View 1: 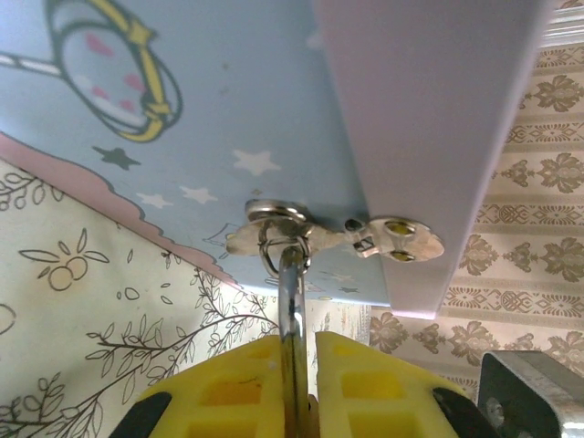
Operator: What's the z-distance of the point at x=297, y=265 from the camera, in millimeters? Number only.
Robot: 75
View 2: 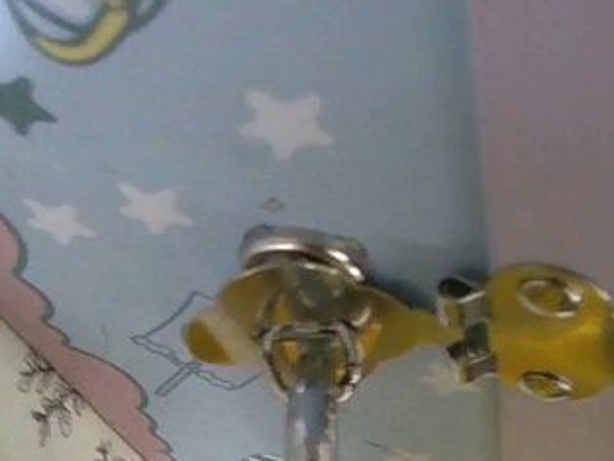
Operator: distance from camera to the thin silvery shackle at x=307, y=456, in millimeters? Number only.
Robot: 75
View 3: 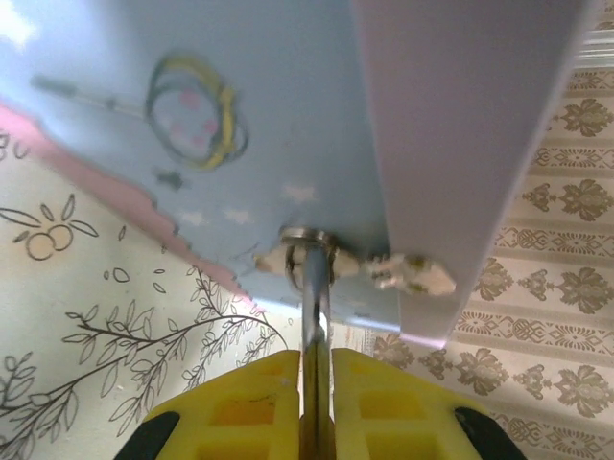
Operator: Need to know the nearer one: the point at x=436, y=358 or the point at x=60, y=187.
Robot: point at x=60, y=187
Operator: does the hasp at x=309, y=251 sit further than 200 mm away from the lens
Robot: Nope
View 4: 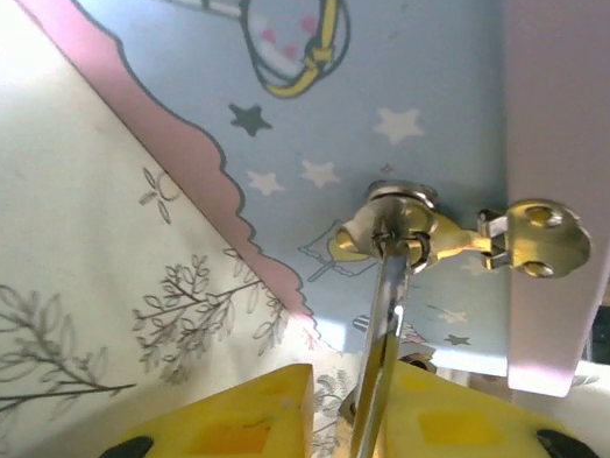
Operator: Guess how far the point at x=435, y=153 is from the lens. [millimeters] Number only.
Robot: 63
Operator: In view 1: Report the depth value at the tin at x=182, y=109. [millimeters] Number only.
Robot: 50
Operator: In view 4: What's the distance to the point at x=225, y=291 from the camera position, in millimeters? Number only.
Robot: 105
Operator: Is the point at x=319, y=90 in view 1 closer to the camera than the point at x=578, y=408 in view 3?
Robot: Yep
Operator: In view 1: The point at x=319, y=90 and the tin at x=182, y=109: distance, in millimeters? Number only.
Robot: 20
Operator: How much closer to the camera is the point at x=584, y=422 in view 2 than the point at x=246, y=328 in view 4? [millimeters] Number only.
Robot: 26
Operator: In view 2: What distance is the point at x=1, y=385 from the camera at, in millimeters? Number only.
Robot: 93
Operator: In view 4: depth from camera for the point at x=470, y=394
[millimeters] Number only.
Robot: 73
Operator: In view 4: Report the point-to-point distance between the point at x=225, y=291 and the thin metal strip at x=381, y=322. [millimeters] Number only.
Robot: 47
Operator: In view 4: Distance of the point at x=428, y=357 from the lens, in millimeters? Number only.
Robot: 132
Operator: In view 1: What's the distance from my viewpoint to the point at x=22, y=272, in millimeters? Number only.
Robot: 64
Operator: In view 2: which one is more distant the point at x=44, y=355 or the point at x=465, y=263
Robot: point at x=44, y=355
